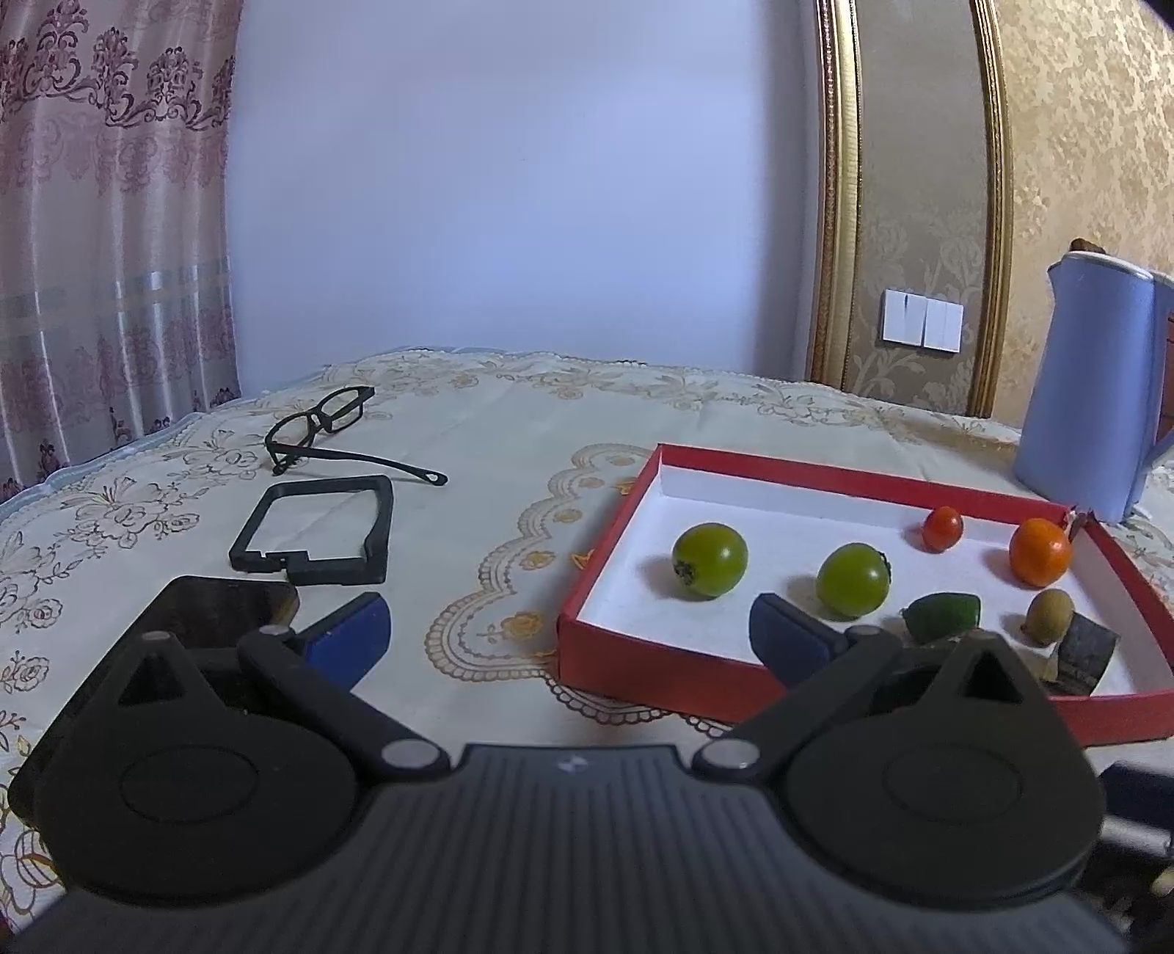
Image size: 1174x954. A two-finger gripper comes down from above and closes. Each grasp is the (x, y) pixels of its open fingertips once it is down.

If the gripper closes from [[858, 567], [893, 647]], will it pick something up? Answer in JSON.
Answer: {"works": true}

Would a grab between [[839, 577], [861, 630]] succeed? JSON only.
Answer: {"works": true}

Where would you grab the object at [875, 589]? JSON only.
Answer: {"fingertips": [[778, 600], [916, 609]]}

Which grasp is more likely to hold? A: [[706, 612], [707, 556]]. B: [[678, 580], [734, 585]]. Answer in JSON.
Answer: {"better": "A", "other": "too_narrow"}

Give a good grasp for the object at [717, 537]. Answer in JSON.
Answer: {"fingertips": [[650, 575], [762, 589]]}

